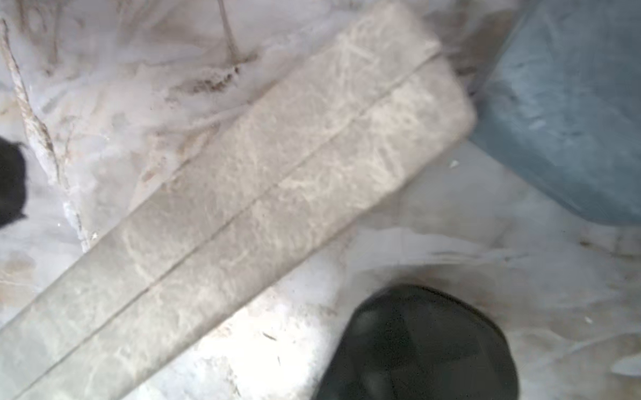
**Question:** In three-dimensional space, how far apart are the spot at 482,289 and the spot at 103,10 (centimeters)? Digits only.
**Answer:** 18.6

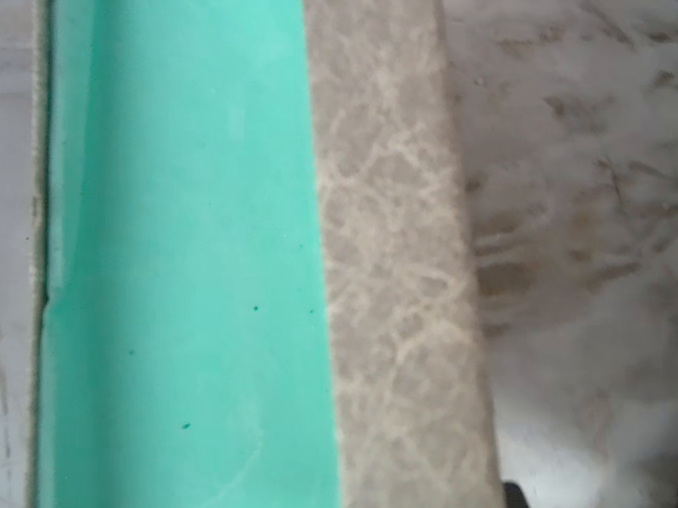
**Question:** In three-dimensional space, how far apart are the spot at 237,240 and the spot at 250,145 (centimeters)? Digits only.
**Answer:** 2.0

